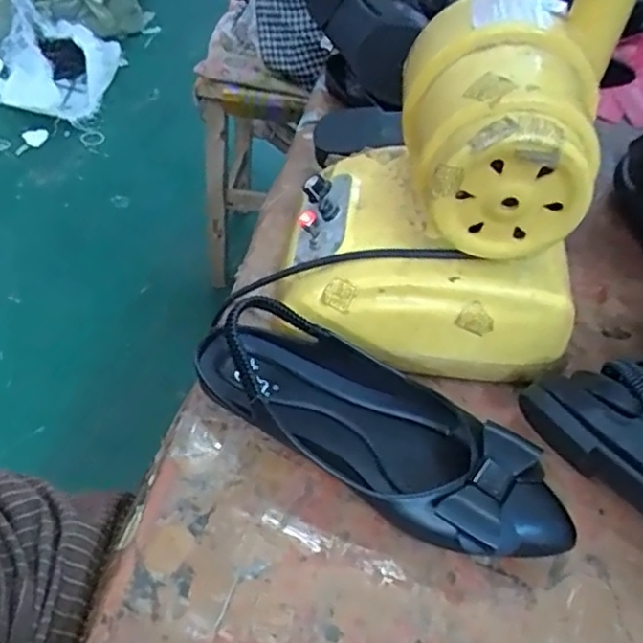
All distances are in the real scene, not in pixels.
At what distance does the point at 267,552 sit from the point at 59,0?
91.03 inches

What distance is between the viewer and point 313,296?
427 millimetres

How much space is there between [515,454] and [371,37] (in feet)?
1.702

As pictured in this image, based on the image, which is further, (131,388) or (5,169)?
(5,169)

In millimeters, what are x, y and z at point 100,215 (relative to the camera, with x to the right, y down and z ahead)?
(-578, -277, 1622)

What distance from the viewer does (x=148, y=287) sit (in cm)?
159.4

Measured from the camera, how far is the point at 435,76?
1.279 feet

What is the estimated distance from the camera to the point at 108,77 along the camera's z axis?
2.054 metres

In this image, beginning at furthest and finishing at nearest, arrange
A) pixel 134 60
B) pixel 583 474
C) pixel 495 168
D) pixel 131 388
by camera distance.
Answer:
pixel 134 60
pixel 131 388
pixel 583 474
pixel 495 168

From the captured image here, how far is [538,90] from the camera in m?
0.338

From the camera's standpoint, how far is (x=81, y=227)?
1573 millimetres

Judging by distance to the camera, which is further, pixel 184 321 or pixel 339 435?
pixel 184 321

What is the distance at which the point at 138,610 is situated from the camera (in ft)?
1.107

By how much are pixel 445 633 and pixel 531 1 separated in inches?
15.17

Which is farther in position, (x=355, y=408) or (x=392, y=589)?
(x=355, y=408)

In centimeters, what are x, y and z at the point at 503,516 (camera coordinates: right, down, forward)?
(10.4, 11.1, 35.3)

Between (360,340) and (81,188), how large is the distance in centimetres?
144.9

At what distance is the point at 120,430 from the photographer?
129.2 cm

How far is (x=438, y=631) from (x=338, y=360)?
0.575 ft

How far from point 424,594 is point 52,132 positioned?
1862 mm

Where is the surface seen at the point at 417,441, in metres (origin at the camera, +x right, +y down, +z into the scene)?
(0.064, 0.080, 0.411)

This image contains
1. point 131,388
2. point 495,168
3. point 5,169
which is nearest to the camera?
point 495,168

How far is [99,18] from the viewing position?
2.152 meters
